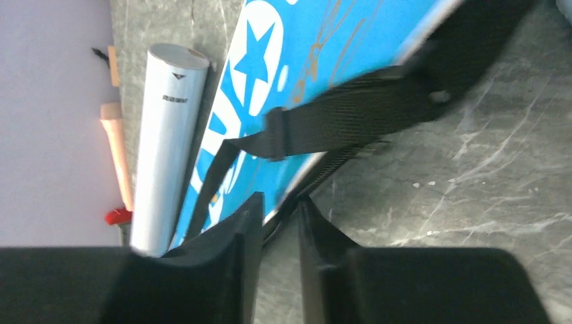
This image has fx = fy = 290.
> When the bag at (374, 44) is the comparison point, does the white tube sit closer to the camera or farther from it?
Farther
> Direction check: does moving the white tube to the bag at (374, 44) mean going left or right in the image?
Right
